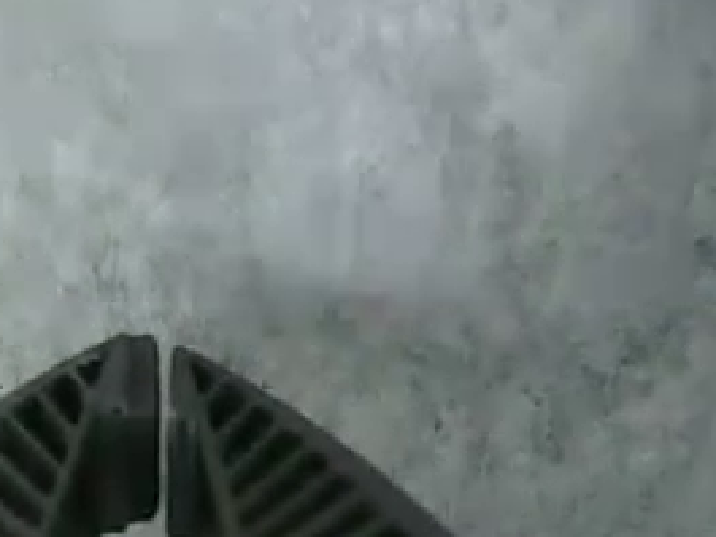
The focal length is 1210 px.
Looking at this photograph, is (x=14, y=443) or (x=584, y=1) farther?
(x=584, y=1)

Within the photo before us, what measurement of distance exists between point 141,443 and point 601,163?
69 millimetres

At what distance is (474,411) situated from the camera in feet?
0.490

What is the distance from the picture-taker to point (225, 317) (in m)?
0.148

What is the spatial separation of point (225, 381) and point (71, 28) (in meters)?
0.055

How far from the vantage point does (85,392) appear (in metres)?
0.119

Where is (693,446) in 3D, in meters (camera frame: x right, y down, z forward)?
(0.040, 0.021, 0.152)

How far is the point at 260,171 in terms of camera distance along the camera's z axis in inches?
5.92

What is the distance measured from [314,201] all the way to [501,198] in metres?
0.023

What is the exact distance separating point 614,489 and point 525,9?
60 mm

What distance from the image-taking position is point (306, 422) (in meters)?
0.116

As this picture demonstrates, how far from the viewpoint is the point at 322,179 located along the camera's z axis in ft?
0.496

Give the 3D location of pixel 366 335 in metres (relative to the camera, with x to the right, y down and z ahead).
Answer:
(0.001, 0.008, 0.149)

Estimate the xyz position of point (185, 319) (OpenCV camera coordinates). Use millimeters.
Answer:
(-21, 6, 147)

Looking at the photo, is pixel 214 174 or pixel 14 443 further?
pixel 214 174

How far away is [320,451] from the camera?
0.367 feet

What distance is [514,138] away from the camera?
0.154 meters

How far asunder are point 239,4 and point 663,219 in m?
0.059

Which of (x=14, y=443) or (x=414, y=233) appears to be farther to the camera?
(x=414, y=233)

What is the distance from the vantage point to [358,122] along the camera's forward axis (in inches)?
6.01
